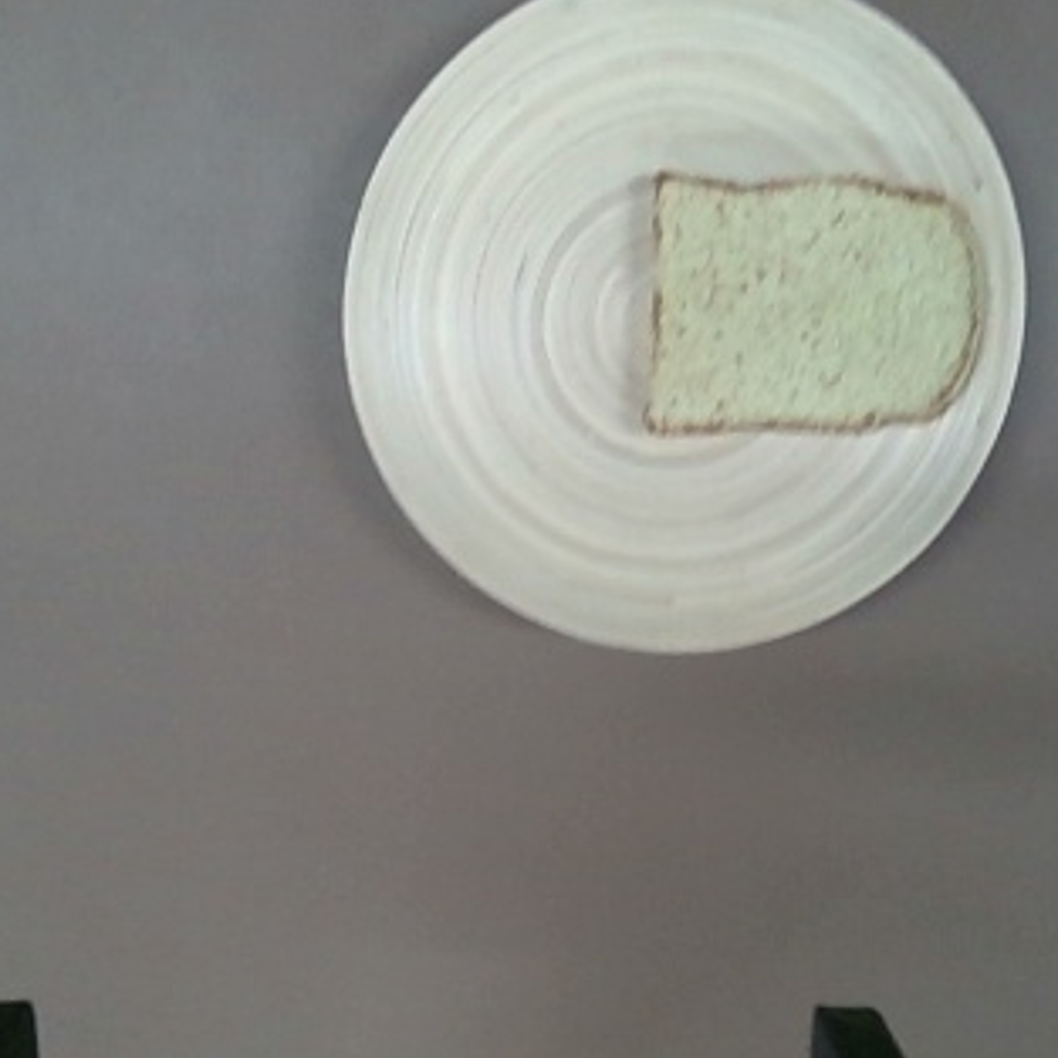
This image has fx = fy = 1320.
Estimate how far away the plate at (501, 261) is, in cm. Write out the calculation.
Actual size ≈ 30.2 cm
Opposite edges: (346, 305), (1022, 305)
Size in pixels = 1022 - 346 = 676 px
Depth = focal length × actual size / size in pixels = 1320 × 30.2 / 676 = 59.0 cm
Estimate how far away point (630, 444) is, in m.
0.618
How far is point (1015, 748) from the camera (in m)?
0.652
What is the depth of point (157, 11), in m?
0.610
